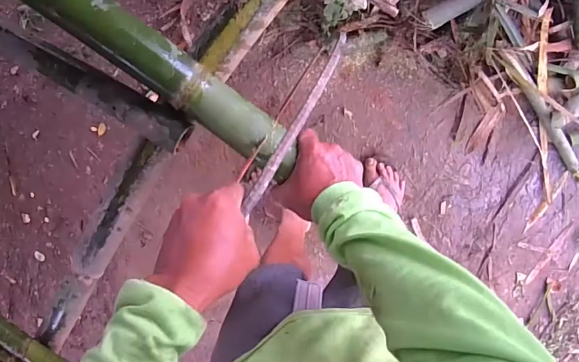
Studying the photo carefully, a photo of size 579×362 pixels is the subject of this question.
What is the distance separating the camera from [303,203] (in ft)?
1.589

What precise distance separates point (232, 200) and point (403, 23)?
2.679ft

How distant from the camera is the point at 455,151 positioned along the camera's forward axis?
1106 millimetres

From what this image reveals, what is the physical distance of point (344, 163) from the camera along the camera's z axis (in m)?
0.491

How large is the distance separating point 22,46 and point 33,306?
1193mm

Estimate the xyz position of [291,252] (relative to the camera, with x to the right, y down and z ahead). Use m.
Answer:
(0.004, 0.162, 0.964)

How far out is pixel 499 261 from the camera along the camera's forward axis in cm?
118.9

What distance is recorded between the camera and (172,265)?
32.4 cm

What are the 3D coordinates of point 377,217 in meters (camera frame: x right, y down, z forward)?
(0.093, 0.037, 0.440)

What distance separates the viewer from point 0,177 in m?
1.203

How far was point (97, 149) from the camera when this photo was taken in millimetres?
1163

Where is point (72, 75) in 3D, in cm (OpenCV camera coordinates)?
(-26.3, -14.1, 47.1)

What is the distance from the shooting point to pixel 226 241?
1.108 ft

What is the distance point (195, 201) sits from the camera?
0.341 m
